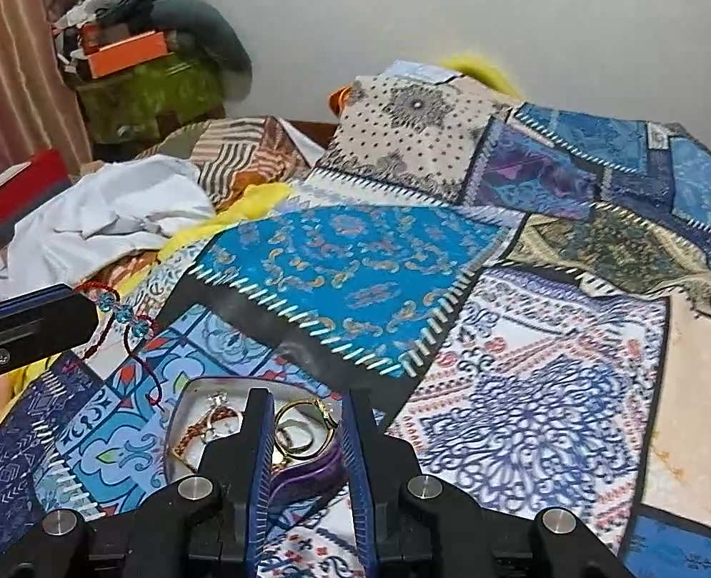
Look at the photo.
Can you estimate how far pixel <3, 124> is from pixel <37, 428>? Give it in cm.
162.2 centimetres
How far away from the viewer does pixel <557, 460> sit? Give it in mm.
195 millimetres
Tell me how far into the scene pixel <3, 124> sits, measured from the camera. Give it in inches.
48.0 inches
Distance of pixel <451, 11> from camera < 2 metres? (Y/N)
Y
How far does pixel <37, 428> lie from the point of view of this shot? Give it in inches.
11.3 inches
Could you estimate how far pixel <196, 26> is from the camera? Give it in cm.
131.1 centimetres
